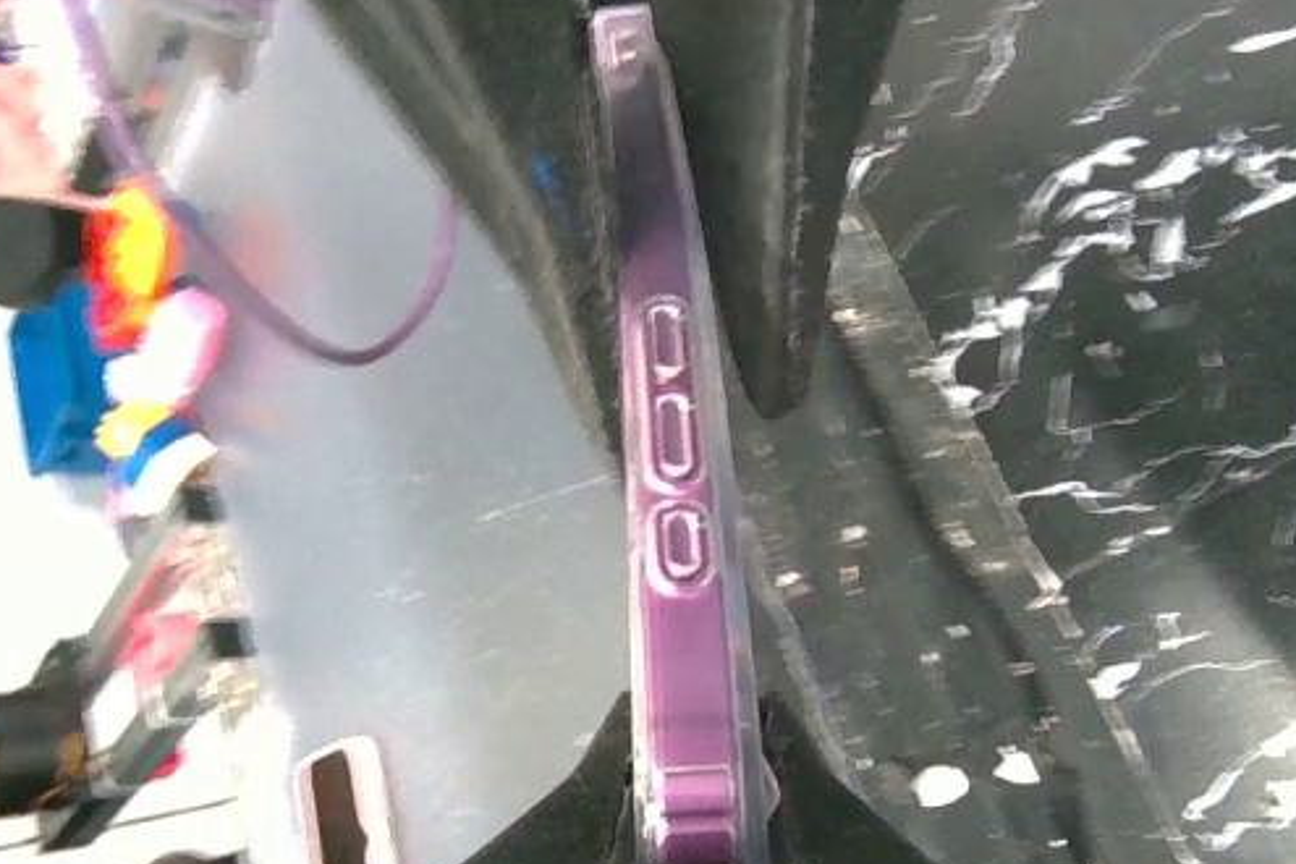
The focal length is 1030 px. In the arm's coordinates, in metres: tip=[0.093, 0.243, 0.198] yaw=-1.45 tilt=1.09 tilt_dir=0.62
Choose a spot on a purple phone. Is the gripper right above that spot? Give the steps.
Purple phone: pixel (700, 768)
Going straight down, the gripper lands at: (1166, 661)
Gap right in the picture: about 0.043 m (measured in the arm's xy plane; from this camera angle, the point appears left of the landing spot)
Gap up in the picture: about 0.002 m
Picture right, in the arm's axes = (cos(yaw), sin(yaw)) = (cos(-1.45), sin(-1.45)) = (0.121, -0.993)
Picture up, in the arm's axes = (-sin(yaw), cos(yaw)) = (0.993, 0.121)
Move = gap right * picture right + gap up * picture up = 0.043 * (0.121, -0.993) + 0.002 * (0.993, 0.121) = (0.007, -0.042) m
Goal = tip + move = (0.093, 0.243) + (0.007, -0.042) = (0.100, 0.201) m
Distance to move = sqrt(0.007^2 + (-0.042)^2) = 0.043 m
Lined up (within 0.02 m)? 0.043 >= 0.02, so no
